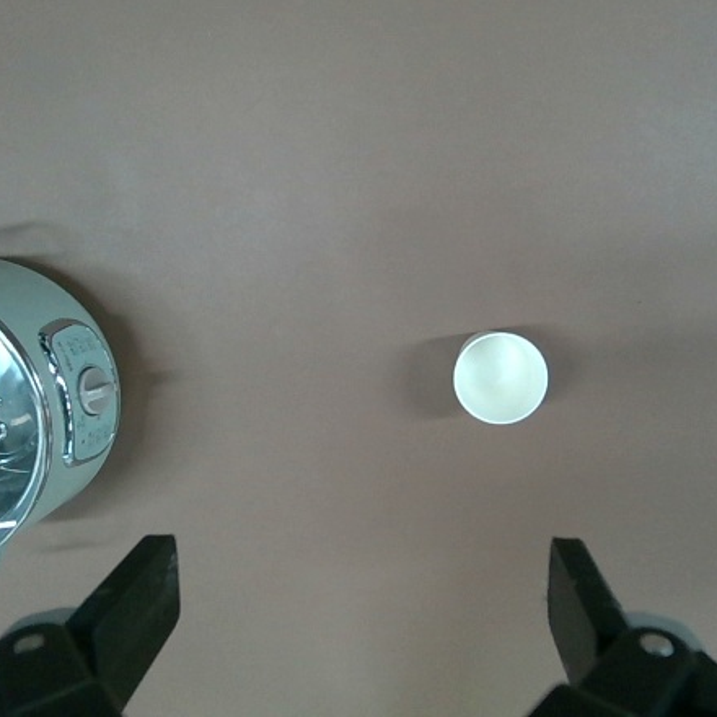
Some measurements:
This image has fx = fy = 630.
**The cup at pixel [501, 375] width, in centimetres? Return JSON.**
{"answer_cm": 7.9}

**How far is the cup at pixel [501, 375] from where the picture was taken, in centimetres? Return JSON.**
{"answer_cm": 55.7}

